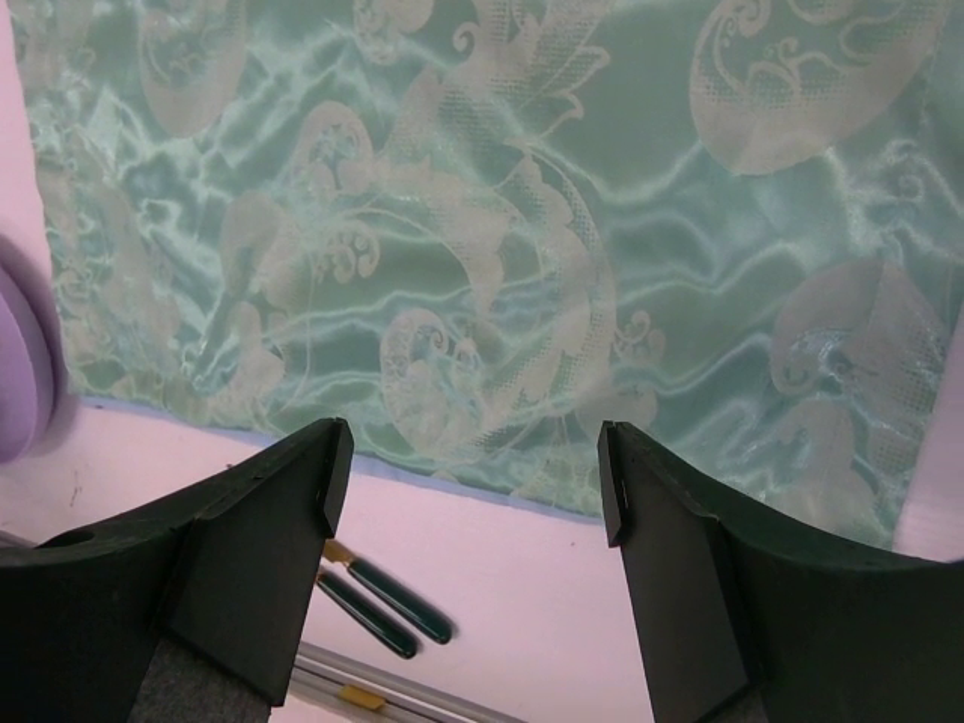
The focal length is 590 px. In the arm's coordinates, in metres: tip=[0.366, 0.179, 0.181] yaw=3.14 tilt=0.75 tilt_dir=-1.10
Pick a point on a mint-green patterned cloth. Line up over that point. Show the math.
Mint-green patterned cloth: pixel (479, 229)
Going straight down, the gripper lands at: (608, 332)
Offset right in the picture: about -0.067 m
Offset up in the picture: about 0.049 m
Picture right, in the arm's axes = (cos(yaw), sin(yaw)) = (cos(3.14), sin(3.14)) = (-1.000, 0.002)
Picture up, in the arm's axes = (-sin(yaw), cos(yaw)) = (-0.002, -1.000)
Move = offset right * picture right + offset up * picture up = -0.067 * (-1.000, 0.002) + 0.049 * (-0.002, -1.000) = (0.067, -0.049) m
Goal = tip + move = (0.366, 0.179) + (0.067, -0.049) = (0.433, 0.130) m
Distance to move = sqrt(0.067^2 + (-0.049)^2) = 0.083 m
Lined up before the move (within 0.02 m)? 0.083 >= 0.02, so no
